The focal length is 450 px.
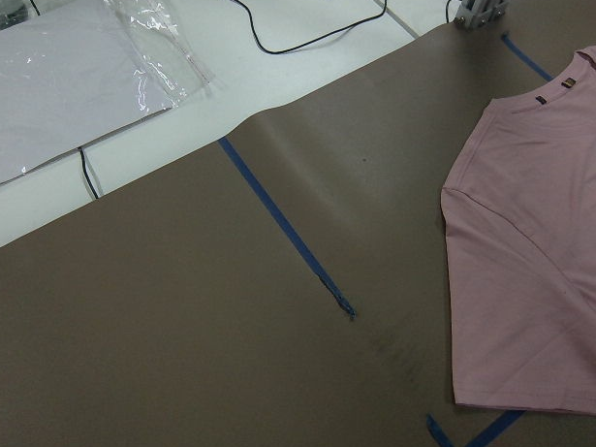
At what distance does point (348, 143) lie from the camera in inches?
20.55

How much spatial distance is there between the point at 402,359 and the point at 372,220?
0.473 feet

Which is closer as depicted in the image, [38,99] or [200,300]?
[200,300]

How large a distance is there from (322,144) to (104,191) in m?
0.305

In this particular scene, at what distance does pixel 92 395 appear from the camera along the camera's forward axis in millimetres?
393

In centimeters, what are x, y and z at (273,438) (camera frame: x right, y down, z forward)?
(-2.0, 18.1, 37.8)

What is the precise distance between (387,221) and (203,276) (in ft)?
0.649

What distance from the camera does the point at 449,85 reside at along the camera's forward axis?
565 millimetres

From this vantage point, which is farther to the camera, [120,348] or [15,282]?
[15,282]

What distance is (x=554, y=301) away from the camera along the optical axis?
0.435 meters

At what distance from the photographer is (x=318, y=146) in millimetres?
519

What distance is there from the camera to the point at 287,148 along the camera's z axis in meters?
0.517

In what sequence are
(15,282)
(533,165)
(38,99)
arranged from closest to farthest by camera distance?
1. (15,282)
2. (533,165)
3. (38,99)

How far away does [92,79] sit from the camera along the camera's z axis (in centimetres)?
69.5

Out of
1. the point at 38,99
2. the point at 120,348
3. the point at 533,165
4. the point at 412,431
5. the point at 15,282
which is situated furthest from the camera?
the point at 38,99

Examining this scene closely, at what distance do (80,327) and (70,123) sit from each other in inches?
14.21

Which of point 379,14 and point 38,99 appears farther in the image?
point 379,14

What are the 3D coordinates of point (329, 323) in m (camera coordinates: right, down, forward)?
(0.030, 0.094, 0.424)

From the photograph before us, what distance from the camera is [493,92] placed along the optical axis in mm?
561

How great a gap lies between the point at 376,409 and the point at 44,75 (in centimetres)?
67.5

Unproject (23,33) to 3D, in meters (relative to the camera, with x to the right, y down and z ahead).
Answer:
(-0.445, -0.308, 0.735)

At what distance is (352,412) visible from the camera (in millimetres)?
388

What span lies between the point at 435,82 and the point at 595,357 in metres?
0.354
